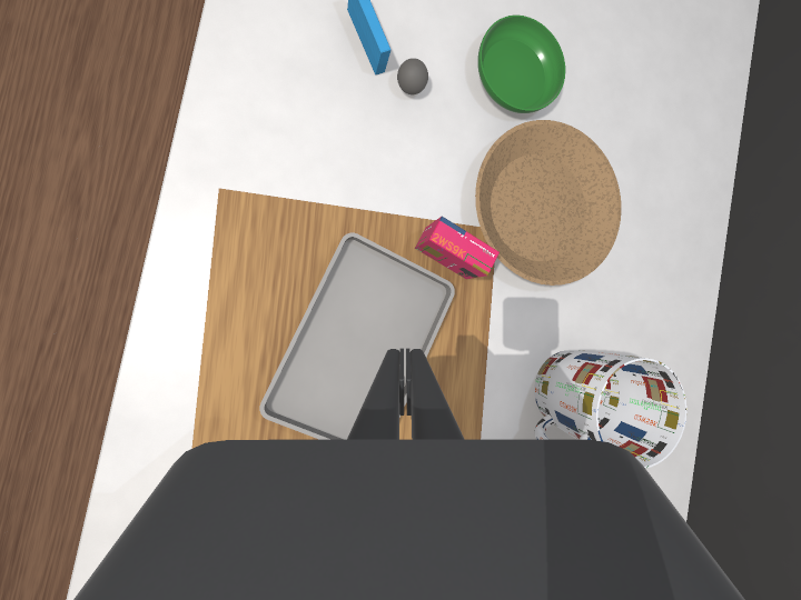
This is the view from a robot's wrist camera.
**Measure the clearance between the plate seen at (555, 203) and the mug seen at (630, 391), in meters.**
0.071

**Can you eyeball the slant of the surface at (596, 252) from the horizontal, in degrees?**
42

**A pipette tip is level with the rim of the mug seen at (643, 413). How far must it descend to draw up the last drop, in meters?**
0.091

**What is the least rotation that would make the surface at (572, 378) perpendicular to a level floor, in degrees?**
2

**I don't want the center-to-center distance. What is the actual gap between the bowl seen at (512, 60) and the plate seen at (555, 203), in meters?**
0.010

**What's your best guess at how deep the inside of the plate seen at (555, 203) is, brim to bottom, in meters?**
0.021

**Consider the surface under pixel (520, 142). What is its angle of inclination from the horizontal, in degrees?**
42

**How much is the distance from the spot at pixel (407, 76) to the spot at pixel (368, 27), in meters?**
0.052

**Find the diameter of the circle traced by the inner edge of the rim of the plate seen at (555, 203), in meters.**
0.161

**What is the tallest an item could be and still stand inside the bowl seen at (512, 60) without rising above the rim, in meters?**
0.018

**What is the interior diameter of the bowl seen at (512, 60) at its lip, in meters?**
0.093

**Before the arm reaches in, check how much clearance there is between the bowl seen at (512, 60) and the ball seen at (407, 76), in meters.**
0.054

